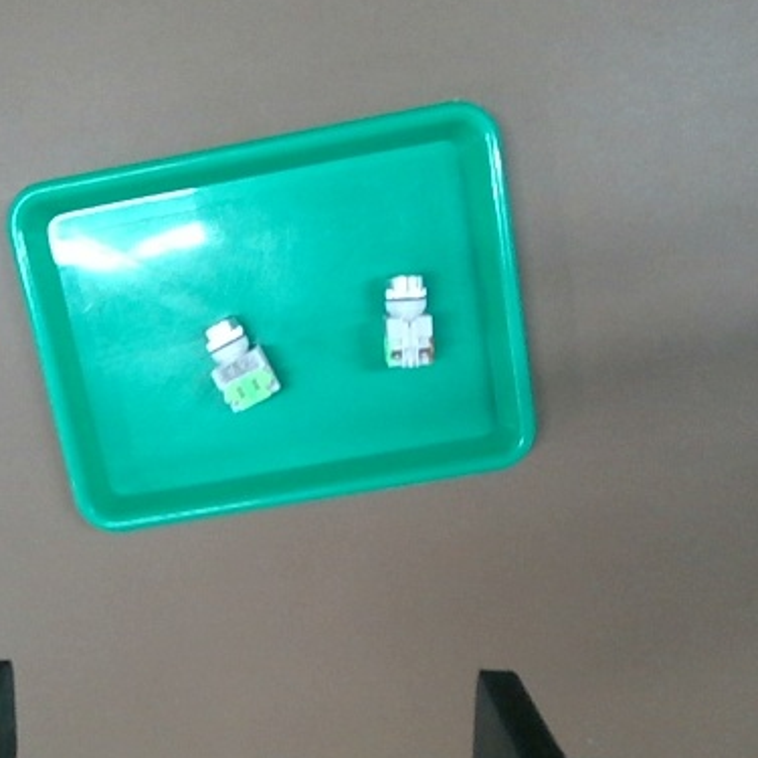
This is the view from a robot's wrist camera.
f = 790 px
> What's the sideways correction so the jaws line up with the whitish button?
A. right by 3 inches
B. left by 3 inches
A. right by 3 inches
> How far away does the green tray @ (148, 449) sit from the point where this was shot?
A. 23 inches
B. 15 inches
A. 23 inches
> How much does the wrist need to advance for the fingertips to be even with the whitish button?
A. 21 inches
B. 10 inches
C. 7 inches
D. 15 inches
D. 15 inches
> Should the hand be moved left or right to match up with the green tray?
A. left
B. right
A. left
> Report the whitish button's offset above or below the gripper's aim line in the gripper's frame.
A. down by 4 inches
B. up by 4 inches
B. up by 4 inches
